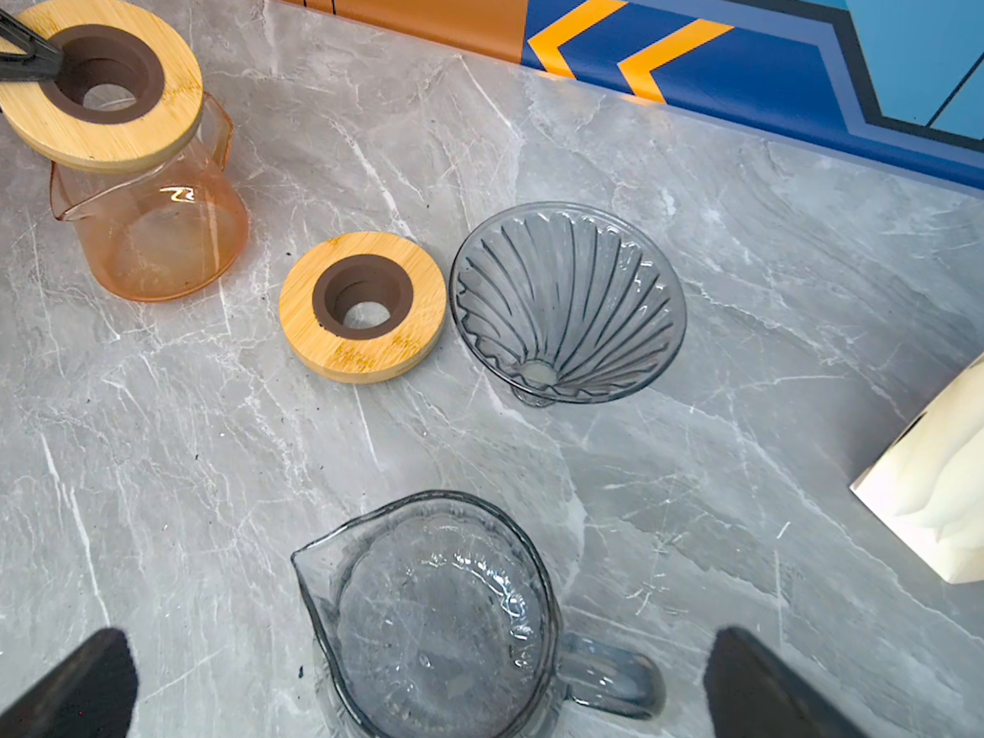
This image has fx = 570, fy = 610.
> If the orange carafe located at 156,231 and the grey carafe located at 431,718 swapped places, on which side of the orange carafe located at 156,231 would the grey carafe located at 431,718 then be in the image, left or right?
left
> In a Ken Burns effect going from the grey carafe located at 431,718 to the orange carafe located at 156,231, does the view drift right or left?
left
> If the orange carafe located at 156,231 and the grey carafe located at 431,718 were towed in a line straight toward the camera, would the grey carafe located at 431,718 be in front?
yes
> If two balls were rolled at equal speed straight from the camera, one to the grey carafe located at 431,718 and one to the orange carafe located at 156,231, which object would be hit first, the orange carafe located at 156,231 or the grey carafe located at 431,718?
the grey carafe
